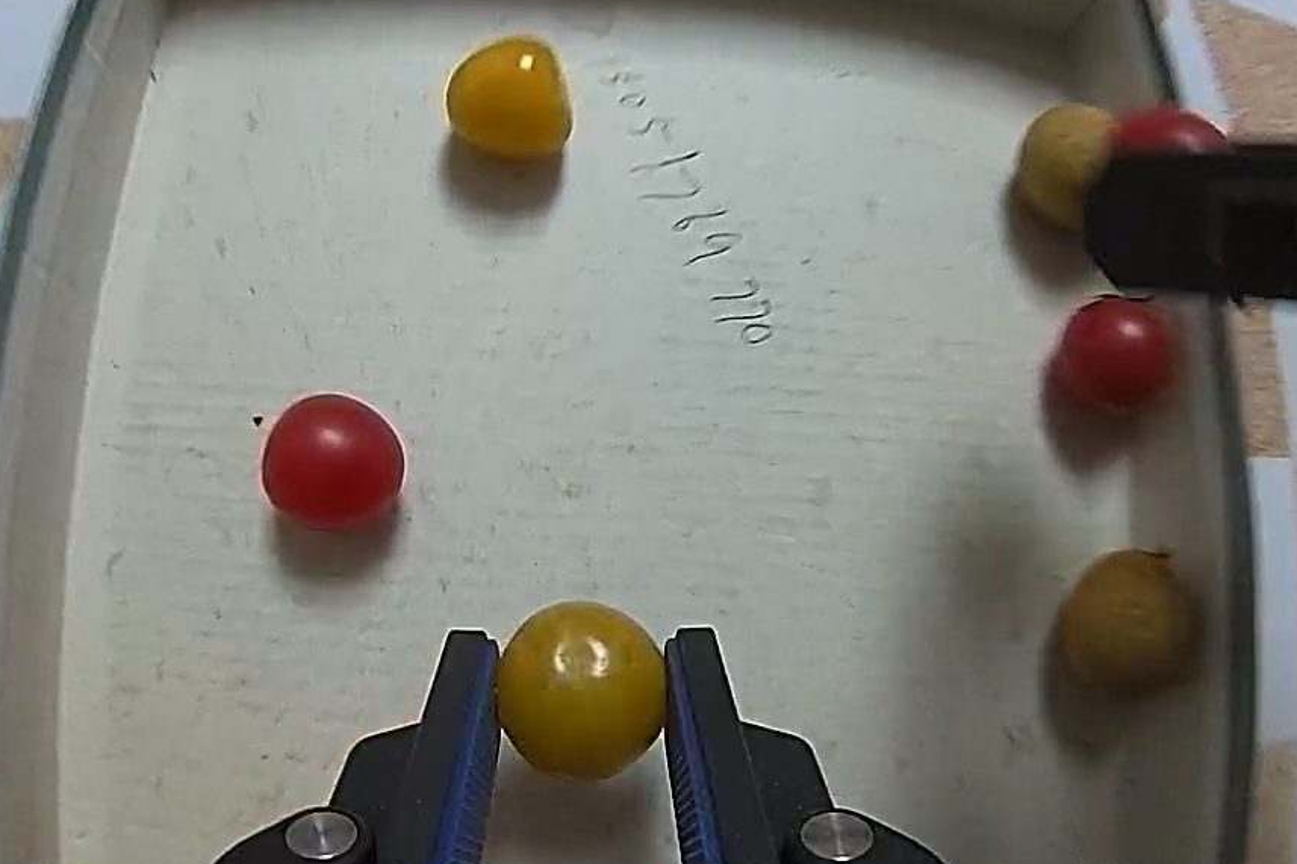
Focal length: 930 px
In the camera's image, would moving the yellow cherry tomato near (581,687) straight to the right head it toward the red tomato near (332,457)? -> no
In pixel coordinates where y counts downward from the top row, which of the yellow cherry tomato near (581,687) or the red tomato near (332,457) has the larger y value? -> the yellow cherry tomato
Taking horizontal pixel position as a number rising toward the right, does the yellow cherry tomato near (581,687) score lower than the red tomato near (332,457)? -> no
